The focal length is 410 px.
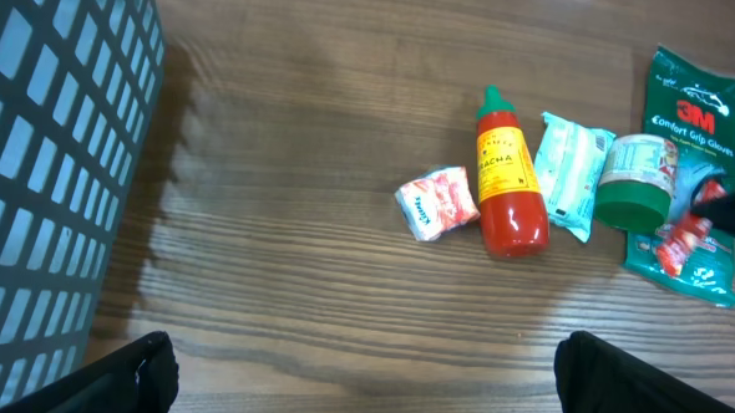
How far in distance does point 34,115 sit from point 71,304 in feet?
0.49

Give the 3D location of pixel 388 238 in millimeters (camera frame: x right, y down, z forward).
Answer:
(20, 31, 394)

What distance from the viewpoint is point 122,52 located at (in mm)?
282

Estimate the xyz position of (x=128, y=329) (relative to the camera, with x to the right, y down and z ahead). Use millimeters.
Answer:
(-199, 103, 337)

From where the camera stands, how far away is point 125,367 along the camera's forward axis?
0.252 ft

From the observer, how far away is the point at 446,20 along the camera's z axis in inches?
18.51

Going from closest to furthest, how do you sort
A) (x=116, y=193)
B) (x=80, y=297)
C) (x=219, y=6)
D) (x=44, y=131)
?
(x=44, y=131) < (x=80, y=297) < (x=116, y=193) < (x=219, y=6)

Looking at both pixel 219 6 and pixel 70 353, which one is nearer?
pixel 70 353

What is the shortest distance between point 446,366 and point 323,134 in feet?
0.83

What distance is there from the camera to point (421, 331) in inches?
14.86

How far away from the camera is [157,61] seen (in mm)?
357

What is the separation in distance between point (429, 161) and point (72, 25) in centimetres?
30.7

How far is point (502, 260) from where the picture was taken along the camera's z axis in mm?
409

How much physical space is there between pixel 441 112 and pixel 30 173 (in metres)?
0.35

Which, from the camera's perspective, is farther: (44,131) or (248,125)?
(248,125)

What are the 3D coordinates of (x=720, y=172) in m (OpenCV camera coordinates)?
(0.416, -0.040, 0.466)

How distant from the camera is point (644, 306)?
42.4 centimetres

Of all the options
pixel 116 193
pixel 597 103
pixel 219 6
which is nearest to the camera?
pixel 116 193

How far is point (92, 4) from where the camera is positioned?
0.23m

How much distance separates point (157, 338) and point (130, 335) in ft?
0.98

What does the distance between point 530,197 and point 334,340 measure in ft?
0.72

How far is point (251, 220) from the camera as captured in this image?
376 mm

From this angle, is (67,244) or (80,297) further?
(80,297)
